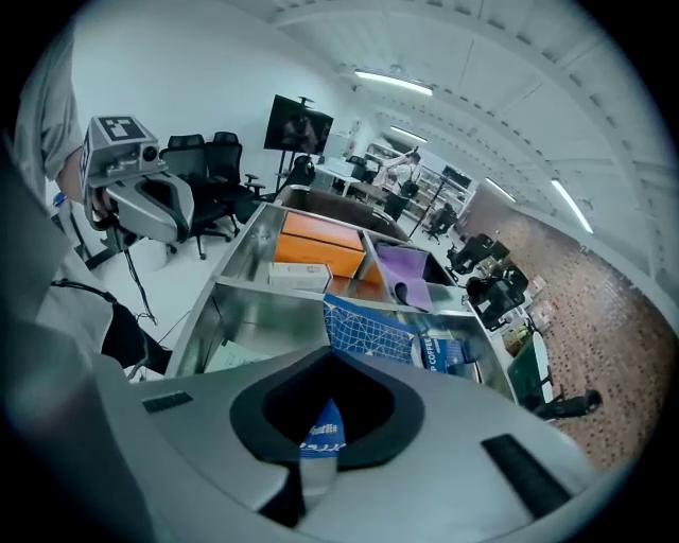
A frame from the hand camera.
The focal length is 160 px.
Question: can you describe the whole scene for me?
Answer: a gripper is held over a divided metal bin with an orange box, a smaller white box, something purple and some blue packaging in it. someone on the left is holding another gripper-like device with a black and white marker on it. behind them is a bright office-like room with black chairs, a screen on a stand and a brick-patterned surface on the right.

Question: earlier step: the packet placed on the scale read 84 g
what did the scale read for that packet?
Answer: the scale read 84 g.

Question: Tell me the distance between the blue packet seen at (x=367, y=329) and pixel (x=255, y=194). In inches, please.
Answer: distance from the blue packet seen at (x=367, y=329) to pixel (x=255, y=194) is roughly 77.6 inches

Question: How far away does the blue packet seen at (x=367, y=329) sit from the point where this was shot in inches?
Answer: In camera coordinates, the blue packet seen at (x=367, y=329) has a depth of 4.8 inches.

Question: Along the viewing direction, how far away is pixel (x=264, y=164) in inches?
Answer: The estimated depth of pixel (x=264, y=164) from the camera is 79.9 inches.

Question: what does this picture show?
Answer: a wide fisheye view from a gripper over a metal bin of boxes and packets, in a white room with office chairs and a screen.

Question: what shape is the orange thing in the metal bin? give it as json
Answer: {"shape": "rectangular box"}

